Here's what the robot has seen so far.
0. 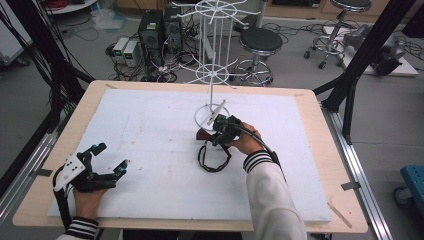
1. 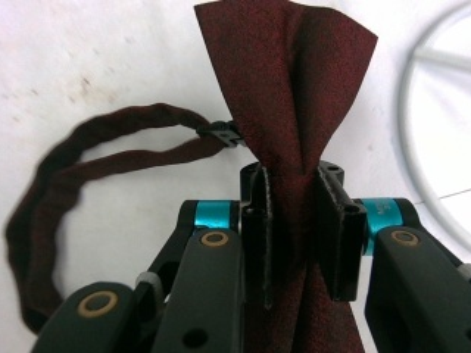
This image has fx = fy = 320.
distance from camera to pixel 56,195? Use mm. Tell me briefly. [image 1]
Roughly 135 millimetres from the viewpoint.
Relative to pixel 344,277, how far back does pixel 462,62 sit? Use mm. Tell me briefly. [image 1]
Close to 75 millimetres.
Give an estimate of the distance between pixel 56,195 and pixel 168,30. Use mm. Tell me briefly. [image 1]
My estimate is 87 millimetres.
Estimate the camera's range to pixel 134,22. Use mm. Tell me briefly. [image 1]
Approximately 148 millimetres.
